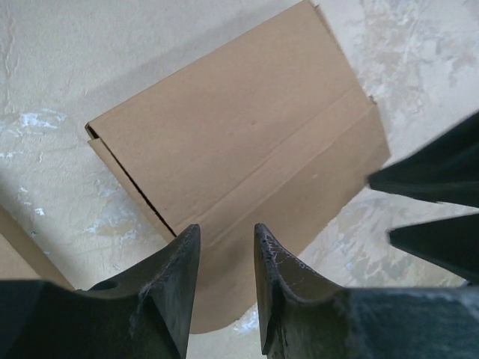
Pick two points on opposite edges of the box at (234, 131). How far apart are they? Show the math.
Physical span: about 13.8 cm
Opposite edges: (194, 62), (302, 250)
Apparent span = sqrt((302 - 194)^2 + (250 - 62)^2) = 217 px
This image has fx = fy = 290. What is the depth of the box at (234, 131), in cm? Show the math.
Depth = focal length * physical span / apparent span = 290 * 13.8 / 217 = 18.4 cm
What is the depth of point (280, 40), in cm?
19.4
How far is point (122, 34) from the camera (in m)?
0.202
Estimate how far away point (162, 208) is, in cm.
15.7
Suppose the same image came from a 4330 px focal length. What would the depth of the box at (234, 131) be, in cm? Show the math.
Depth = focal length * physical span / apparent span = 4330 * 13.8 / 217 = 275.4 cm
